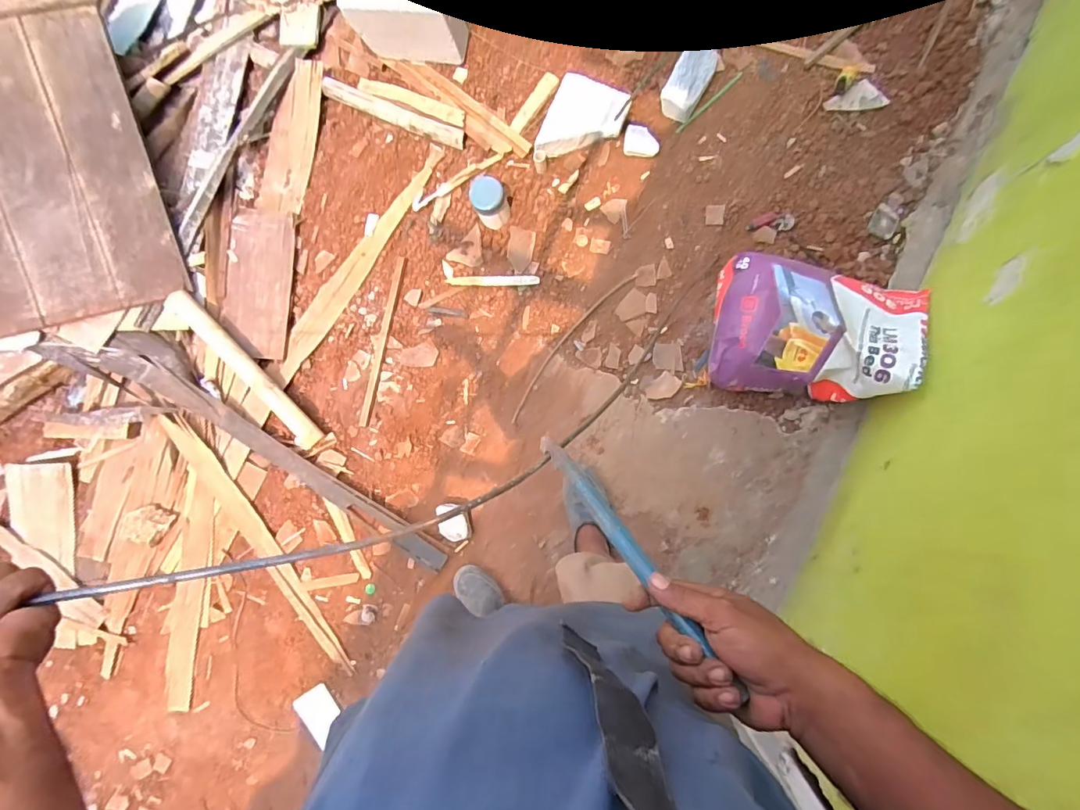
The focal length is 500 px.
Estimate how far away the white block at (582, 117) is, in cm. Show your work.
Opposite edges: (576, 73), (537, 162)
Real size ≈ 26.6 cm
Apparent size = √((576 - 537)² + (162 - 73)²) = 97 px
Distance from the camera = focal length · real size / apparent size = 500 · 26.6 / 97 = 137.1 cm
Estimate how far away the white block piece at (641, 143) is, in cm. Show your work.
Opposite edges: (622, 145), (660, 146)
Real size ≈ 10.4 cm
Apparent size = √((660 - 622)² + (146 - 145)²) = 38 px
Distance from the camera = focal length · real size / apparent size = 500 · 10.4 / 38 = 136.8 cm
